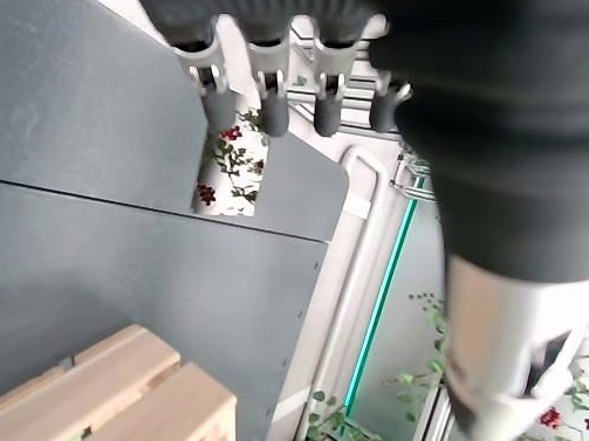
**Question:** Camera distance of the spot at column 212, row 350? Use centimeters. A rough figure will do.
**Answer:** 53 cm

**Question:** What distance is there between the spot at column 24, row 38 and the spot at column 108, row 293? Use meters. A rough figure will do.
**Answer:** 0.22 m

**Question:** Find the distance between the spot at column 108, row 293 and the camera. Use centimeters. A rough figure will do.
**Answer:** 37 cm

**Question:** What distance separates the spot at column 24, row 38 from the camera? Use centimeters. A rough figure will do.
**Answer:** 27 cm

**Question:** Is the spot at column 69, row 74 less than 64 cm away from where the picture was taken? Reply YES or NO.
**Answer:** YES

